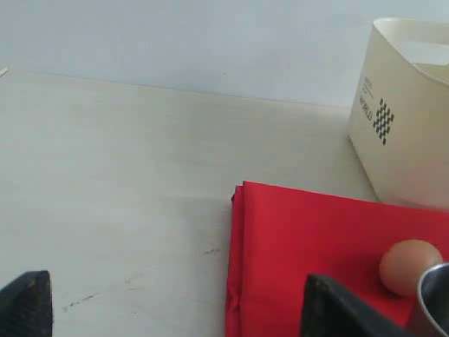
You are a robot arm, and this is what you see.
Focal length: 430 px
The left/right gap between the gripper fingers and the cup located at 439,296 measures 15.5 cm right.
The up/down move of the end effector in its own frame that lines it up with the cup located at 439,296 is 7.9 cm down.
